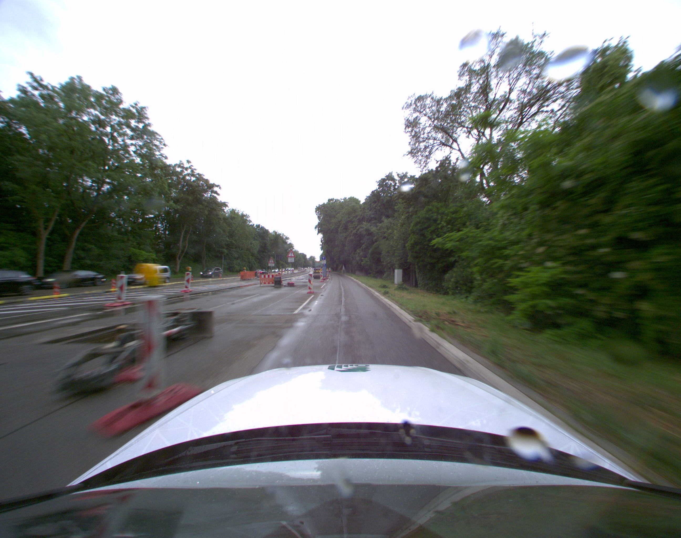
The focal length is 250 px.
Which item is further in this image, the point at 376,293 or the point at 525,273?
the point at 376,293

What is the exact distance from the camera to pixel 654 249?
4.02 metres

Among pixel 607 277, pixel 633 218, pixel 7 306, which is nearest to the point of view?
pixel 633 218

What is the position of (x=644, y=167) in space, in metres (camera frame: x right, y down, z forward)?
(5.36, -1.76, 4.56)

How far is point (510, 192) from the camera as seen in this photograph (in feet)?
24.6

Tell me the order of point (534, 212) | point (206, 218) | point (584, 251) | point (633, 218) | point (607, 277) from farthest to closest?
point (206, 218) > point (534, 212) > point (584, 251) > point (607, 277) > point (633, 218)

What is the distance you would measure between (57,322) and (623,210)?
13601 mm

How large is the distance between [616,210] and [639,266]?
48.0 inches

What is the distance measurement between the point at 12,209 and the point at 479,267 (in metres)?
41.2

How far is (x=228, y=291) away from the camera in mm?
17396

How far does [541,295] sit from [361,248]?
39.8m

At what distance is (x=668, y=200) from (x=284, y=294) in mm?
14664

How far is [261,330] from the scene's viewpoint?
644 centimetres

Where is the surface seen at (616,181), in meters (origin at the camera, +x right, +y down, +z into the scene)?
(5.19, -1.62, 4.87)

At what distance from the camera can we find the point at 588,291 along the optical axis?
472cm

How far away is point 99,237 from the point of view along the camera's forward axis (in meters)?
25.5

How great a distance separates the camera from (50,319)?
7562mm

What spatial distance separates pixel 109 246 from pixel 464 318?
34.3 m

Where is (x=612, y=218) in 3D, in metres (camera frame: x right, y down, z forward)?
(4.80, -0.86, 4.57)

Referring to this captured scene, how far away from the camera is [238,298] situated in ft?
44.7

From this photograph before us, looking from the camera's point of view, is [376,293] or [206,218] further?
[206,218]

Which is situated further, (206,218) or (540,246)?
(206,218)

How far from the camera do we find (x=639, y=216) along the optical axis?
4.34m
